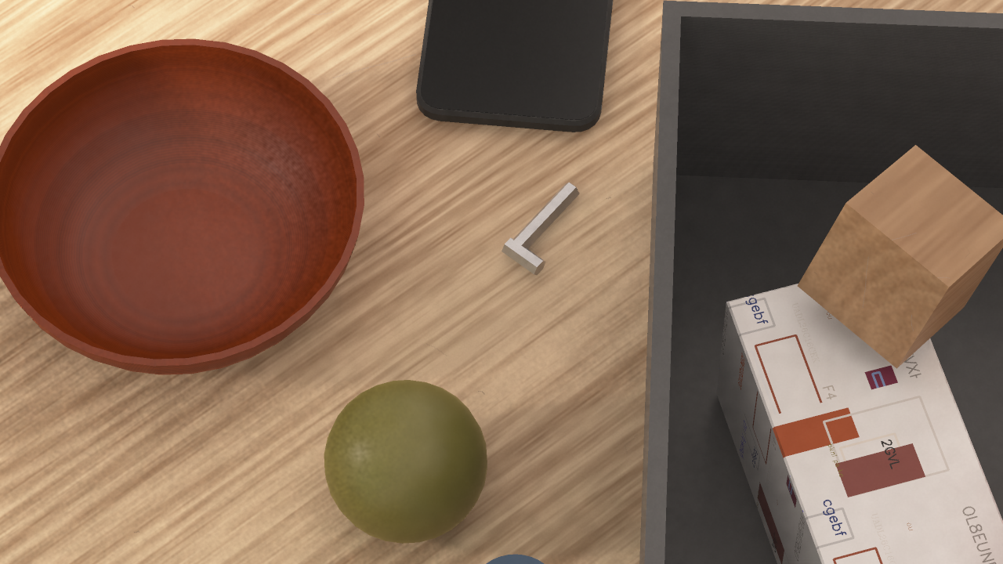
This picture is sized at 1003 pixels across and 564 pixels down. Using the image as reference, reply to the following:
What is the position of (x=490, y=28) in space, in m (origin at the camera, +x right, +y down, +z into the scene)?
(-0.005, -0.107, 1.342)

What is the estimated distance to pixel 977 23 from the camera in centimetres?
120.8

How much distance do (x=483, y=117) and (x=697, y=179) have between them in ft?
0.304

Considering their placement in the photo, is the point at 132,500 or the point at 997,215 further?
the point at 132,500

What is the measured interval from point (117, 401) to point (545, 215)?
19.0cm

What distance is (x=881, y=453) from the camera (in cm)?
116.4

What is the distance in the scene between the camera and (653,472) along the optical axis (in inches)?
43.95

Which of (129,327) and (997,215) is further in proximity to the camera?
(129,327)

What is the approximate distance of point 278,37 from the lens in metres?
1.351

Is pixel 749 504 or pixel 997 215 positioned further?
pixel 749 504

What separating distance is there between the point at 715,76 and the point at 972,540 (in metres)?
0.218

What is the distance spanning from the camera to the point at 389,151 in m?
1.323

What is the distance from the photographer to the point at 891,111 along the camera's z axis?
126.1 centimetres

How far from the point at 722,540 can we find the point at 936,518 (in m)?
0.109

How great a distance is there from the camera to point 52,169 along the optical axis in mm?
1295

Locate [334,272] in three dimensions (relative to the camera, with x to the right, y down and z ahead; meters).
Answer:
(-0.065, -0.004, 1.241)

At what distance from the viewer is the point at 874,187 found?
45.40 inches
